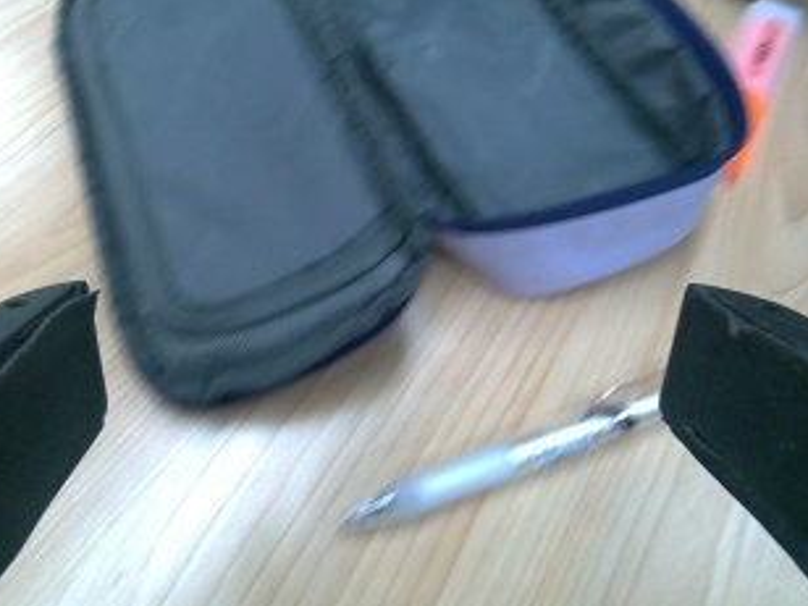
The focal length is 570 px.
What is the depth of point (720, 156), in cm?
19.0
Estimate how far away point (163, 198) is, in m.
0.200
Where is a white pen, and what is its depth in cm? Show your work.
Location: (510, 460)
Edges: (494, 443), (511, 482)
Apparent size = sqrt((511 - 494)^2 + (482 - 443)^2) = 43 px
Actual size ≈ 1.3 cm
Depth = focal length * actual size / apparent size = 570 * 1.3 / 43 = 17.2 cm
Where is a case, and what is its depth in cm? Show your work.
Location: (329, 135)
Edges: (93, 199), (704, 199)
Apparent size = 704 - 93 = 611 px
Actual size ≈ 21.7 cm
Depth = focal length * actual size / apparent size = 570 * 21.7 / 611 = 20.2 cm
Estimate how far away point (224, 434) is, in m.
0.180
